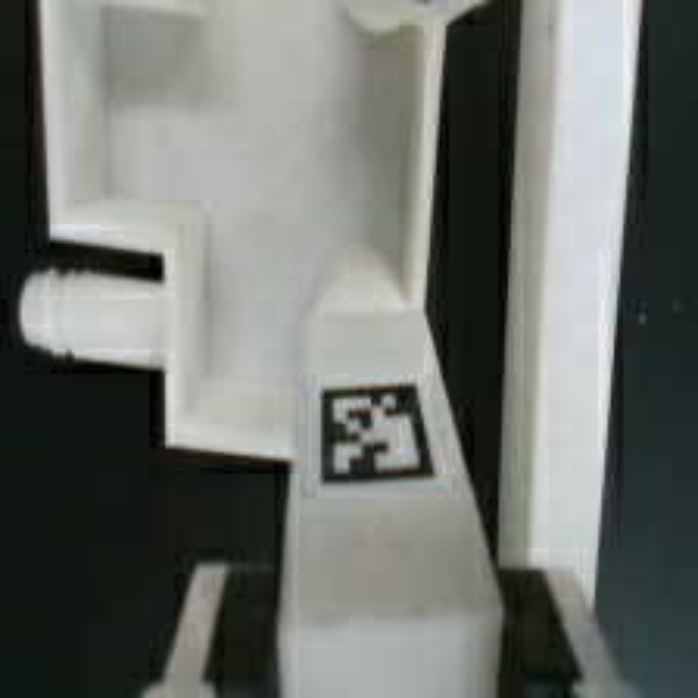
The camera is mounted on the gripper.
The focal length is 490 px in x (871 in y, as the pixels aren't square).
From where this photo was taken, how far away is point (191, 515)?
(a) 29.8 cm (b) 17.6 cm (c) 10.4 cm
b
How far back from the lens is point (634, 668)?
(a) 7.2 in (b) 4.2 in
a
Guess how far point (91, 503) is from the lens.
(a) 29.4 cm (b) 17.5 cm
b
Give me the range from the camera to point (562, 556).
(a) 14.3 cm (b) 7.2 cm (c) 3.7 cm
a
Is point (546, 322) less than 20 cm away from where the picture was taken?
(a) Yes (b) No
a
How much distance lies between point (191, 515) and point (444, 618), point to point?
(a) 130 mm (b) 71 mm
a
